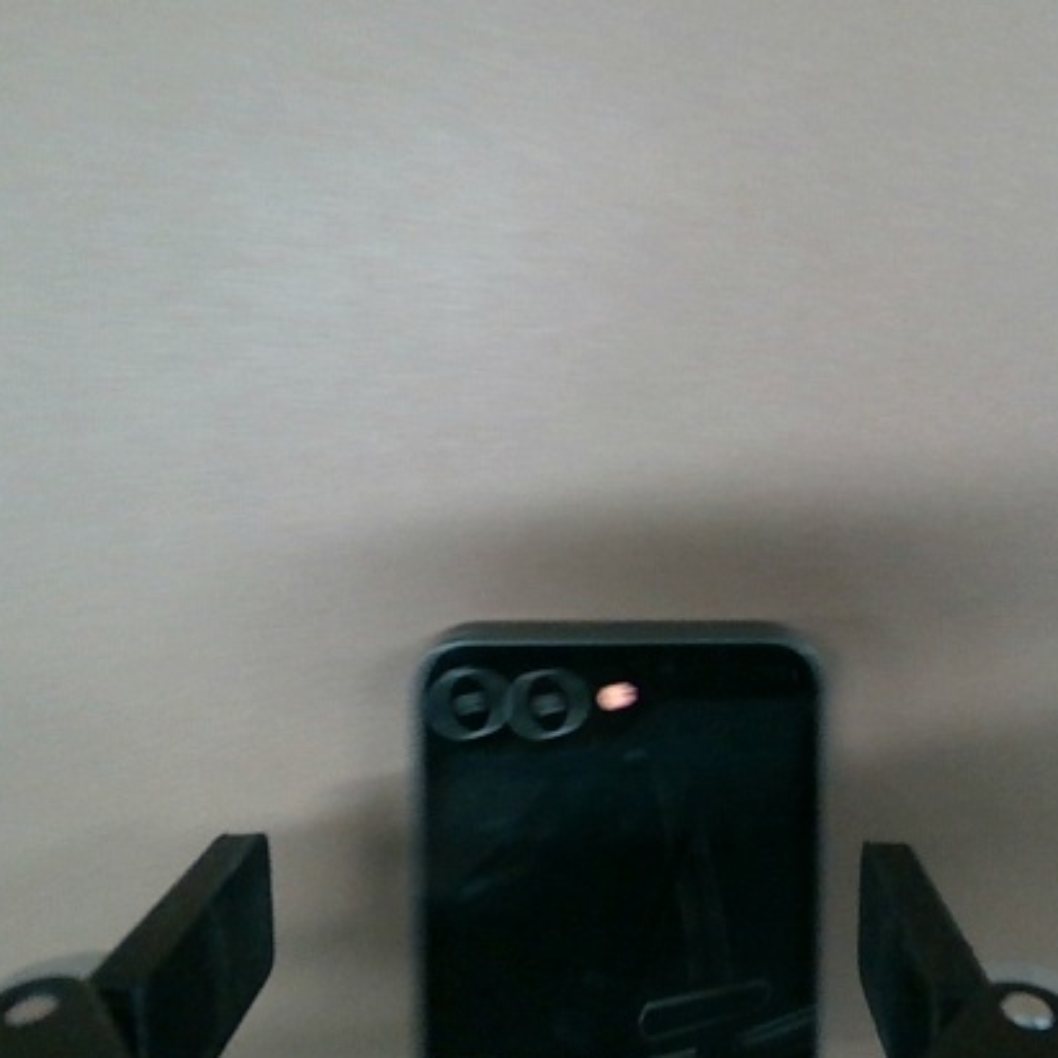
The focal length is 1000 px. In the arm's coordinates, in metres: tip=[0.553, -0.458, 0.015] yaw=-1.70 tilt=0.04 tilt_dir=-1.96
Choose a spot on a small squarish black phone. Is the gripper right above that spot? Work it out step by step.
Small squarish black phone: at (619, 886)
Going straight down, the gripper lands at: (568, 860)
Offset right in the image ≈ 0.009 m
Offset up in the image ≈ -0.005 m
Image right, in the arm's axes = (cos(yaw), sin(yaw)) = (cos(-1.70), sin(-1.70)) = (-0.129, -0.992)
Image up, in the arm's axes = (-sin(yaw), cos(yaw)) = (0.992, -0.129)
Move = offset right × image right + offset up × image up = 0.009 × (-0.129, -0.992) + (-0.005) × (0.992, -0.129) = (-0.006, -0.008) m
Goal = tip + move = (0.553, -0.458) + (-0.006, -0.008) = (0.547, -0.466) m
Distance to move = √((-0.006)² + (-0.008)²) = 0.010 m
Lined up (within 0.02 m)? 0.010 < 0.02, so yes
